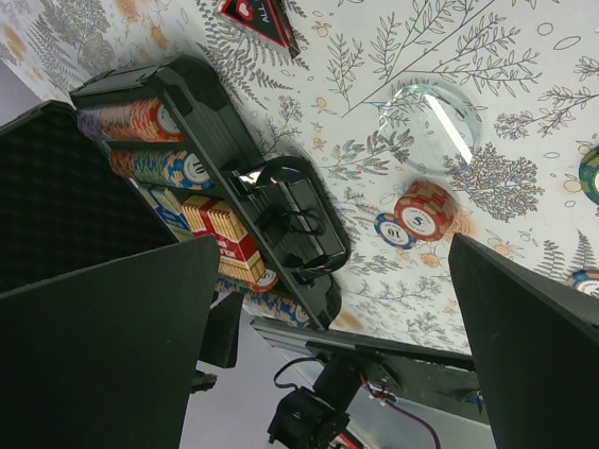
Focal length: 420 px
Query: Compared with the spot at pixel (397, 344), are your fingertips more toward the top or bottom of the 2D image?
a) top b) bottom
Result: a
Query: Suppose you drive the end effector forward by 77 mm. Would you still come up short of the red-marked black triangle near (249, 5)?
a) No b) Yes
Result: b
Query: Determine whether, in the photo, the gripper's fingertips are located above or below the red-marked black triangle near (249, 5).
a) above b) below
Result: b
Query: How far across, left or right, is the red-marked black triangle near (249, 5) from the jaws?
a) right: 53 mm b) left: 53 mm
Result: b
